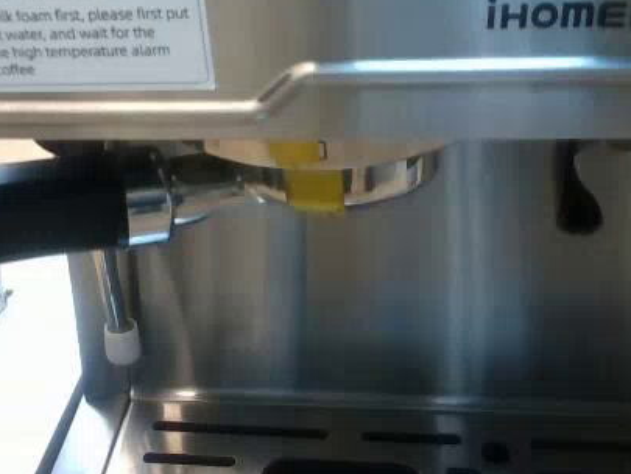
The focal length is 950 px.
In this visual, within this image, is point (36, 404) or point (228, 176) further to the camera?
point (36, 404)

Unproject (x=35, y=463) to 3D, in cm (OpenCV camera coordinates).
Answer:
(-10.5, 8.5, 35.3)

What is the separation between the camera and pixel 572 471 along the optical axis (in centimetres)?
33.6

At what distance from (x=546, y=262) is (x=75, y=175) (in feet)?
0.54

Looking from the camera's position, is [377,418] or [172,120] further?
[377,418]

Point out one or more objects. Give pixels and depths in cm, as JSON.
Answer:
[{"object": "espresso machine", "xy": [488, 309], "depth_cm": 34.3}, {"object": "holder", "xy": [387, 178], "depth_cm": 24.2}, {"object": "steam wand", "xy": [117, 301], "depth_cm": 34.6}]

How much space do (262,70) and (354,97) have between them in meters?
0.02

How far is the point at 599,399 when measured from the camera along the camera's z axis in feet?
1.18

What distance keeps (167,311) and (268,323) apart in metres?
0.04

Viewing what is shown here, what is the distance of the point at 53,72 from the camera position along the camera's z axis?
0.18 m

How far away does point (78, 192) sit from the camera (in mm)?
249

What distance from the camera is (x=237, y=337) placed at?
0.36 m

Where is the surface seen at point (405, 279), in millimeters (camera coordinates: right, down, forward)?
(32, 15, 339)

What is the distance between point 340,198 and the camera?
0.24m

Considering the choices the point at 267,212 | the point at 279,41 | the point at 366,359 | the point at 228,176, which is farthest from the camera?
the point at 366,359

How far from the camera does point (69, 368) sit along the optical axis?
15.66 inches

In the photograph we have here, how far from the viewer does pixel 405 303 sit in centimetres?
34.5

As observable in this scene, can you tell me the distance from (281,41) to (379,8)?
0.75 inches
